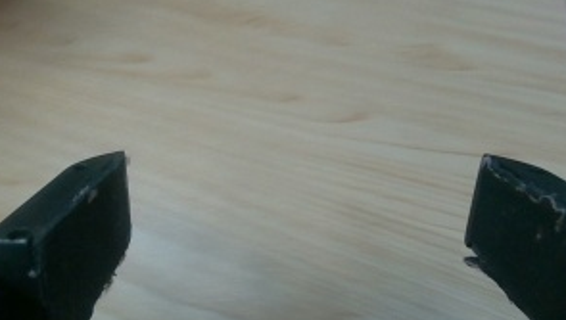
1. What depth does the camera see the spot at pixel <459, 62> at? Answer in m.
0.24
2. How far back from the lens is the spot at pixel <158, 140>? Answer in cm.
18
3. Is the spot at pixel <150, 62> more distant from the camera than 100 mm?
yes
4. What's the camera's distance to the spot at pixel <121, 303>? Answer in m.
0.13
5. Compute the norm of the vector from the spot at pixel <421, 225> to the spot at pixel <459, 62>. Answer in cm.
12
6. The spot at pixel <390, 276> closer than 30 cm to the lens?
yes
